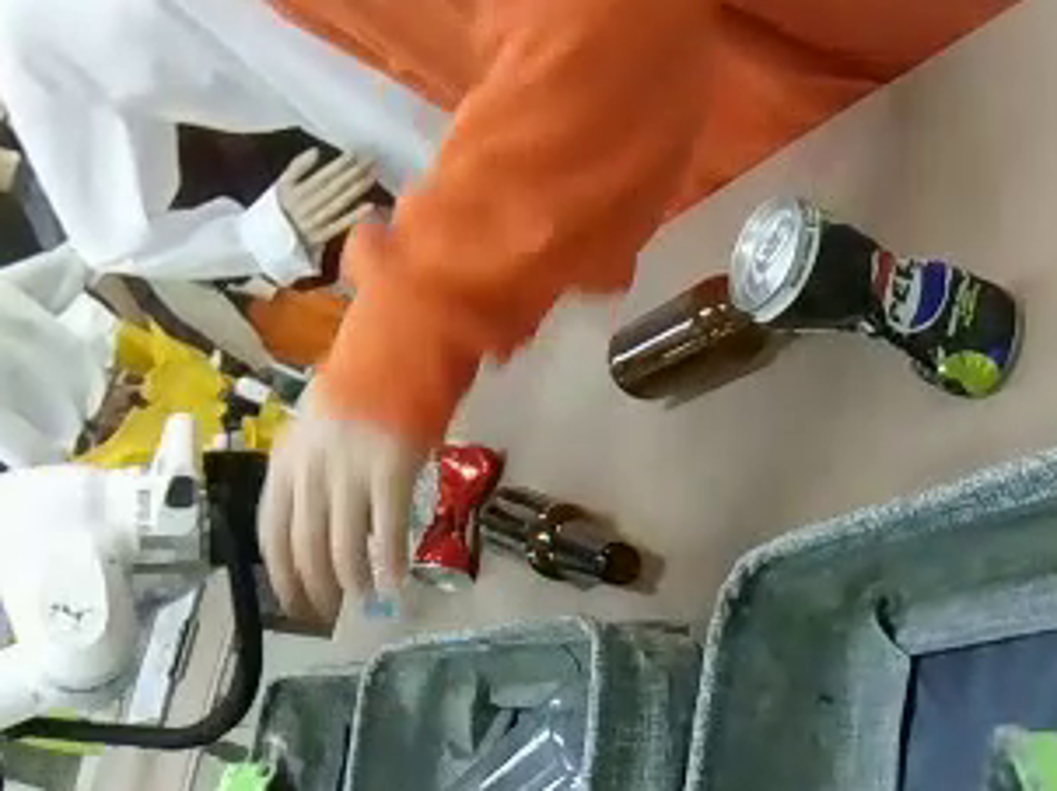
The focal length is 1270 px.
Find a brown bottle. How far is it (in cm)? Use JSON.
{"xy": [691, 348], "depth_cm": 77.3}
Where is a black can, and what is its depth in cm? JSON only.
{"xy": [806, 271], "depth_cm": 51.3}
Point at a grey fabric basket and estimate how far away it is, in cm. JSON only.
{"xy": [435, 691], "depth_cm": 83.9}
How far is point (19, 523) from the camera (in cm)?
88.6
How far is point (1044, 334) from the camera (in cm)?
55.4
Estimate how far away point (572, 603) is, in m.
0.86
